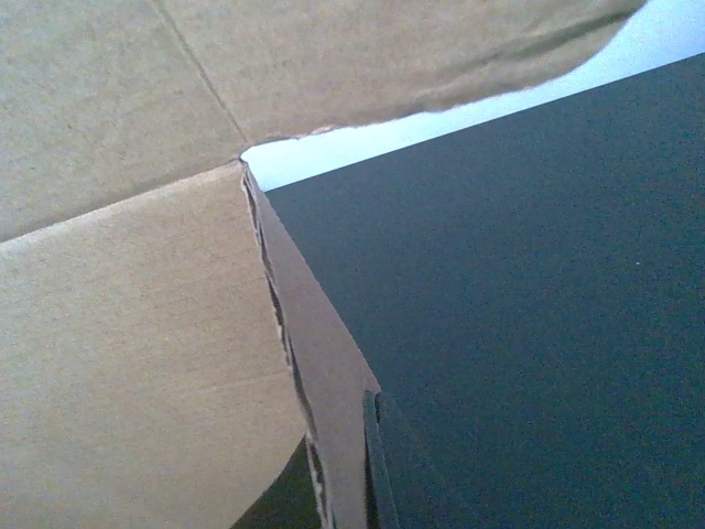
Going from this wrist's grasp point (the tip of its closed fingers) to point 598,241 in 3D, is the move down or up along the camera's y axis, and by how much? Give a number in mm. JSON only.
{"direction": "up", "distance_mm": 51}

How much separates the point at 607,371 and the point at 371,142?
391mm

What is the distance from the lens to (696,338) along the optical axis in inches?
9.39

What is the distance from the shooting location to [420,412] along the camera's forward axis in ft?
0.88

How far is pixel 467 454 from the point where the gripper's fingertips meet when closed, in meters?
0.17

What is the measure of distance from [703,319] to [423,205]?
0.787 feet

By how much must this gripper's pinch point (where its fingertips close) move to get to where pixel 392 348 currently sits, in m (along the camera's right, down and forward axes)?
(0.029, 0.026, 0.216)

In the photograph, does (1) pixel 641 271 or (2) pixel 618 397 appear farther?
(1) pixel 641 271

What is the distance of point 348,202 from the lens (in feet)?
1.59

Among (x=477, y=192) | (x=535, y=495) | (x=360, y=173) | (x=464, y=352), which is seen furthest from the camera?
(x=360, y=173)

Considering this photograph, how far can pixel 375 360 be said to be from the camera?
310mm

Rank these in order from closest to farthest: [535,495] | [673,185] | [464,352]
[535,495], [464,352], [673,185]

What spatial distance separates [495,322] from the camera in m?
0.30

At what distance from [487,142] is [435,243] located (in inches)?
6.45

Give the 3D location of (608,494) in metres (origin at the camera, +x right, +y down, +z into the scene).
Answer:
(0.124, 0.109, 0.203)

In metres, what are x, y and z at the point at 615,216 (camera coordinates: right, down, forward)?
(0.203, -0.037, 0.324)

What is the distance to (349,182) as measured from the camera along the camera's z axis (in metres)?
0.52

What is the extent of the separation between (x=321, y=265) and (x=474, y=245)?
0.14 meters

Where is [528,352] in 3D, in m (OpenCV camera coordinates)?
(0.114, 0.054, 0.271)

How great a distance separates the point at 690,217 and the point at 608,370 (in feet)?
0.47

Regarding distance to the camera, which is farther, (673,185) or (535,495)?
(673,185)

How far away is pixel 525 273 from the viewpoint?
0.32m

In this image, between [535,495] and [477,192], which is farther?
[477,192]

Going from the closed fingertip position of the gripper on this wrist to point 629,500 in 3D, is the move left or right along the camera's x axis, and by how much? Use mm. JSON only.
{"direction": "right", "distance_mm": 128}

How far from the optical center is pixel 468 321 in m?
0.30

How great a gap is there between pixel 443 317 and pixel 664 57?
40.8 centimetres

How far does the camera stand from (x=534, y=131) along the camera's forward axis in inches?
17.76
